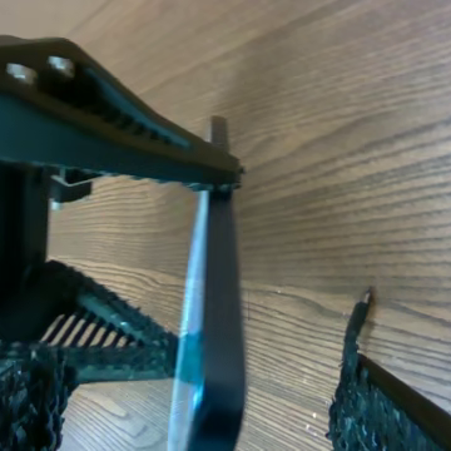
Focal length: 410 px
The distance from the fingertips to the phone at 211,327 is 0.9 in.
